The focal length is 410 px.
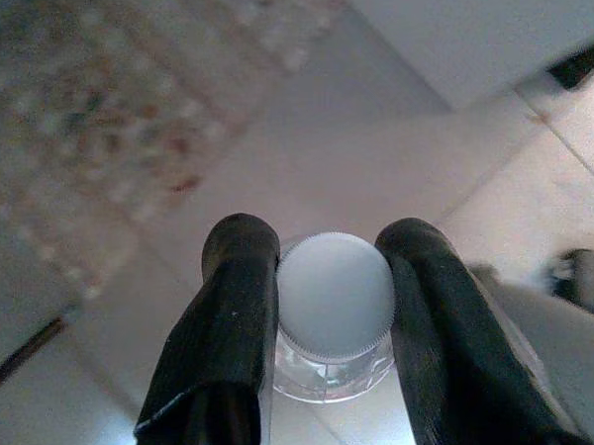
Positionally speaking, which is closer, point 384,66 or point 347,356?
point 347,356

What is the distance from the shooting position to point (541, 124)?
2.020 feet

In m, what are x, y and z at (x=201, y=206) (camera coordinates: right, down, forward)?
(-0.157, -0.027, 0.665)

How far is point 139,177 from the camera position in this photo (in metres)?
0.665

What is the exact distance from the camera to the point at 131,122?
25.83 inches

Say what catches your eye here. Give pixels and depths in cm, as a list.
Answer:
- white ribbed cap (334, 289): 8.8 cm

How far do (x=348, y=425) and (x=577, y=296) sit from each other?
0.417 m

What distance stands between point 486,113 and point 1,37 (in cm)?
87.9

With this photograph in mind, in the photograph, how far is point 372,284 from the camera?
3.50 inches

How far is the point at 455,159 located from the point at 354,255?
23.38 inches

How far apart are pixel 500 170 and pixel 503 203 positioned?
52 mm

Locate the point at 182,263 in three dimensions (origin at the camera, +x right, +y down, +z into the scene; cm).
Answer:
(-19.3, 6.9, 68.2)

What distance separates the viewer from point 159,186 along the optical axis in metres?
0.664

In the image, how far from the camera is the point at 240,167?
65.2cm

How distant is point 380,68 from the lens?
621mm

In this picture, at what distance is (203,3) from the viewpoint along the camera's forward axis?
2.060ft

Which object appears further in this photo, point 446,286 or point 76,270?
point 76,270

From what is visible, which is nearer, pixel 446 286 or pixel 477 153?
pixel 446 286
